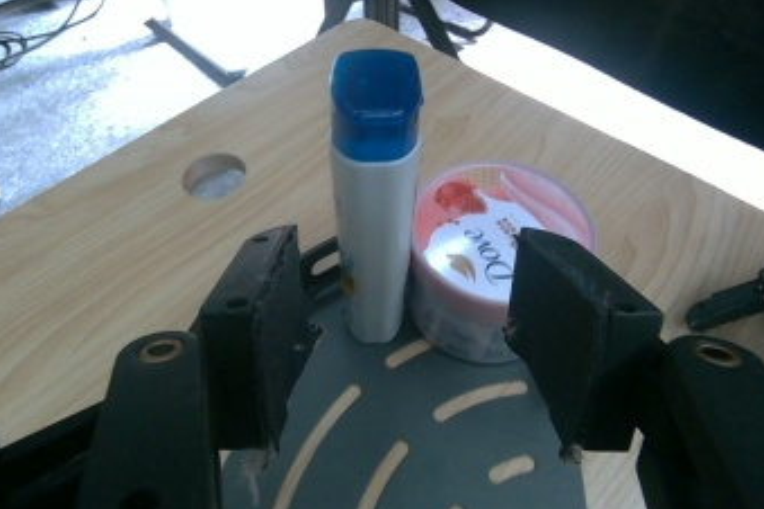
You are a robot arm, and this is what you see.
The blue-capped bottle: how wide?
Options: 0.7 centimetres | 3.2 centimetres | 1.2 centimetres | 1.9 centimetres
3.2 centimetres
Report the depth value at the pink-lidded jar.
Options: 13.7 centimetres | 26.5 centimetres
26.5 centimetres
